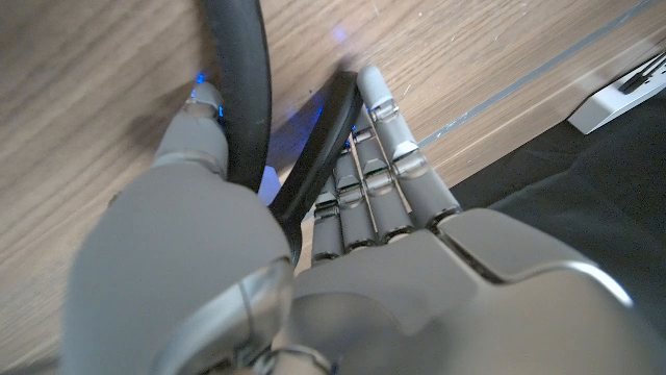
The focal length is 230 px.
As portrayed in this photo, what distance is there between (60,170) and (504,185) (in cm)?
60.5

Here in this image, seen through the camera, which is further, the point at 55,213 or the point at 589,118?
the point at 589,118

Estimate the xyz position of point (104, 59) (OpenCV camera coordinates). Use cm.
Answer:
(-8.9, -4.9, 9.3)

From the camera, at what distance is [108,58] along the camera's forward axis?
0.093 m

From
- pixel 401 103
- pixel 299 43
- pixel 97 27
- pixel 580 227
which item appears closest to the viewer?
pixel 97 27

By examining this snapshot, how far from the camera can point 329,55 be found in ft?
0.440

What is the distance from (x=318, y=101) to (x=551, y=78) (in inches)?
12.83

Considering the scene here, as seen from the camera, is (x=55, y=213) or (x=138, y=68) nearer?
(x=138, y=68)

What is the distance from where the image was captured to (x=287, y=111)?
152 millimetres

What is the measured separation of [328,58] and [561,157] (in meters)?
0.559

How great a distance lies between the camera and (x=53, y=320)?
220 millimetres

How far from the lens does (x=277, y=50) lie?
0.390 ft

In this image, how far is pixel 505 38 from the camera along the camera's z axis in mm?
191

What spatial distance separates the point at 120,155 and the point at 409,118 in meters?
0.217

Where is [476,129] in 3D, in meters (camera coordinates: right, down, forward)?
(0.200, -0.080, 0.313)

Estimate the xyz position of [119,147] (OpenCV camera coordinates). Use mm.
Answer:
(-110, -22, 122)

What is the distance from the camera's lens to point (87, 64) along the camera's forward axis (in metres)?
0.091

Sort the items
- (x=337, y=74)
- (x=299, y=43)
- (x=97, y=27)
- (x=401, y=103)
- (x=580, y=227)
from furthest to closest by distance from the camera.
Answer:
(x=580, y=227) → (x=401, y=103) → (x=337, y=74) → (x=299, y=43) → (x=97, y=27)

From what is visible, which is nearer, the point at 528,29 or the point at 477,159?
the point at 528,29

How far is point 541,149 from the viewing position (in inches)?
18.53

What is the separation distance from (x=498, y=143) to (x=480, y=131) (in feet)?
0.369

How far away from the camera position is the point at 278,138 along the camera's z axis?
165mm
